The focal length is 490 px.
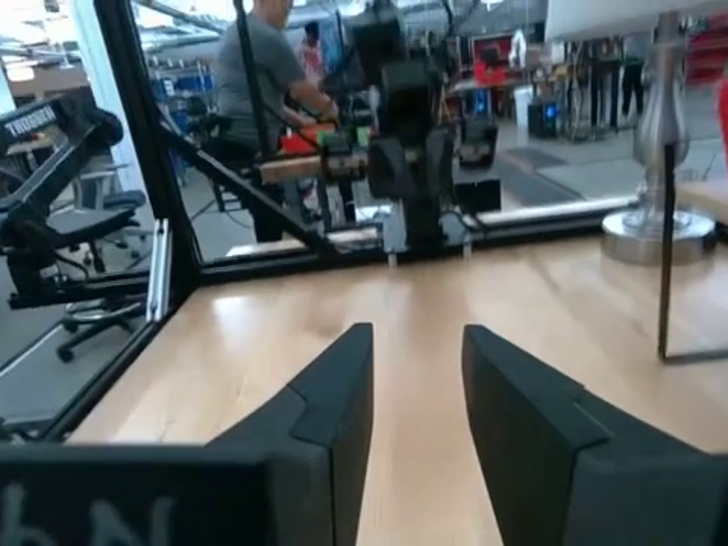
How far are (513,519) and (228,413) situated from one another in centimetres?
38.6

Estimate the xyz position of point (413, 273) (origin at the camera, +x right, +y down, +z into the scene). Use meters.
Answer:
(0.067, 0.001, 0.667)

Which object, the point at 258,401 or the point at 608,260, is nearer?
the point at 258,401

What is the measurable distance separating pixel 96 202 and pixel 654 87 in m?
3.425

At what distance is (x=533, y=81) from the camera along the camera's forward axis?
5.282 meters

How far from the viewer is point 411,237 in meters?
0.720

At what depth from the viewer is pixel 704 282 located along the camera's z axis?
51.9cm

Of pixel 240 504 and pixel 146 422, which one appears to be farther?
pixel 146 422

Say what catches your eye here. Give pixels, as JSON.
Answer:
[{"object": "person", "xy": [264, 76]}]

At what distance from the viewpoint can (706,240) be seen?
0.580m

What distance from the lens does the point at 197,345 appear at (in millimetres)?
559

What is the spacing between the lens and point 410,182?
1.921ft

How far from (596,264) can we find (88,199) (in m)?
3.409

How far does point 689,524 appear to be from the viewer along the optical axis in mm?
40

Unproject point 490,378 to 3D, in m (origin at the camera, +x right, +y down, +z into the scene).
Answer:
(0.022, 0.018, 0.085)

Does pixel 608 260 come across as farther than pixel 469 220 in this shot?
No

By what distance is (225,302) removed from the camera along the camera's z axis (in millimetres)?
671

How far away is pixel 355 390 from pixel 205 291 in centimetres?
68.4
